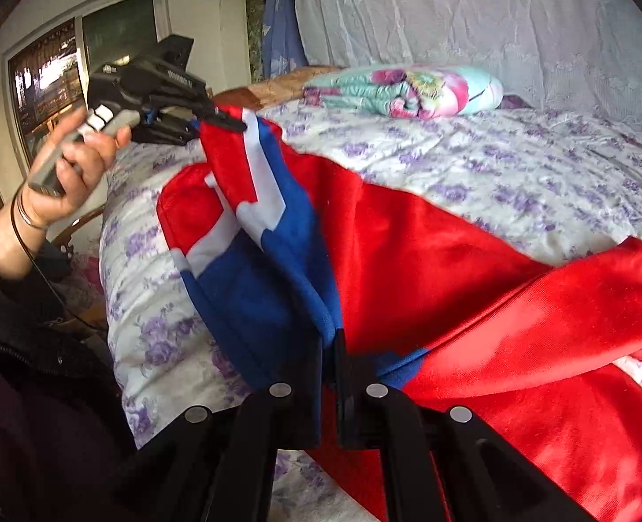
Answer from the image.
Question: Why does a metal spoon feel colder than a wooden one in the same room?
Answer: Metal conducts heat away from your hand faster than wood does.

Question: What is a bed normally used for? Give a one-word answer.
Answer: Sleeping

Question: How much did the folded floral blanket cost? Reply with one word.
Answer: Unknown

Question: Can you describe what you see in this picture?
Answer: A black gripper is in front of a red, blue and white garment on a floral-patterned bed, while a person's hand at the left holds another gripper device that grasps the garment.

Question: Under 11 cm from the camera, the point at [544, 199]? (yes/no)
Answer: no

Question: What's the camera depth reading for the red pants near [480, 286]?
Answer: It's 14.6 cm away.

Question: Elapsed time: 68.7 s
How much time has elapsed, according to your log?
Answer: The elapsed time is 68.7 s.

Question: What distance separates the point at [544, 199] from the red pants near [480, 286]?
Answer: They're about 21.0 cm apart.

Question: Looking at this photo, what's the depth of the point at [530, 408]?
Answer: 9.0 cm, roughly.

